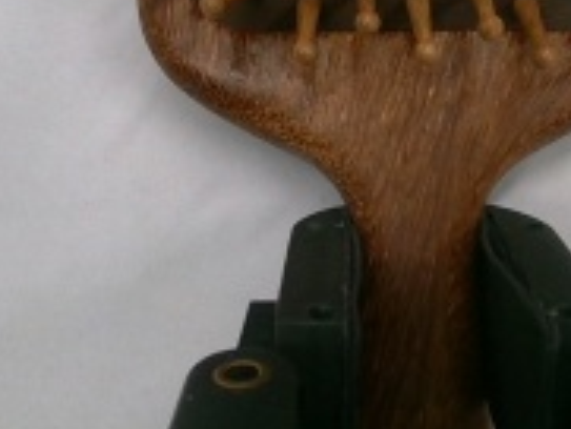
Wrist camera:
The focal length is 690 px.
Q1. How far is it from the handle at column 417, row 323 over to the point at column 143, row 58?
[A] 8 mm [B] 33 mm [C] 17 mm [D] 65 mm
A1. D

Q2. Does the camera see the point at column 190, row 209 from a shorter distance than the handle at column 417, row 323?
[A] Yes [B] No
A2. B

Q3. what is distance of the point at column 474, row 279 to the camera
[A] 86 mm [B] 50 mm
A3. A

Q4. Which is farther away in this picture, the point at column 301, row 348 or the point at column 241, row 197?
[A] the point at column 301, row 348 [B] the point at column 241, row 197
A4. B

Q5. Is the point at column 522, row 351 nearer the camera than the point at column 143, row 58, or is it the reverse?
[A] the point at column 143, row 58 [B] the point at column 522, row 351
A5. B

Q6. What's the distance from my viewpoint to the point at column 531, row 250?
[A] 81 mm [B] 54 mm [C] 121 mm [D] 180 mm
A6. A

